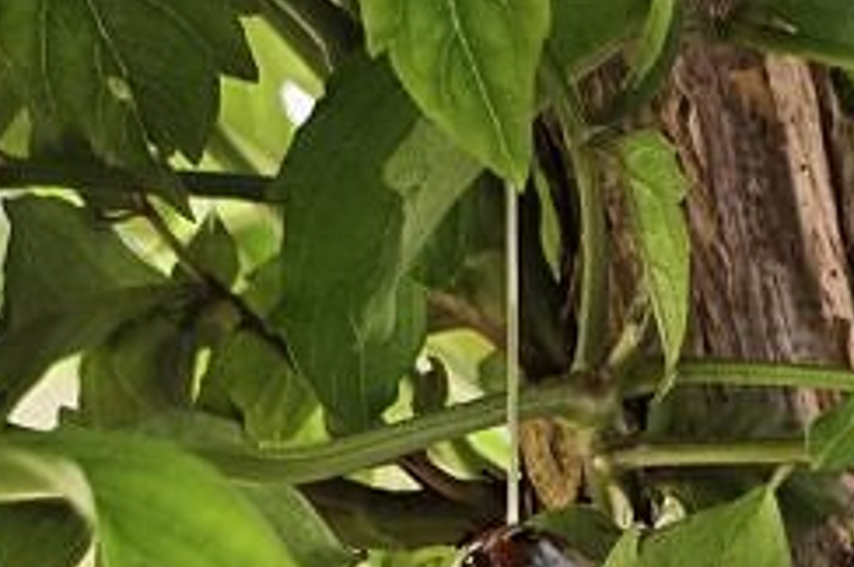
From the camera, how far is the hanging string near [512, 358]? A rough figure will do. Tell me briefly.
The distance from the camera to the hanging string near [512, 358] is 40 centimetres.
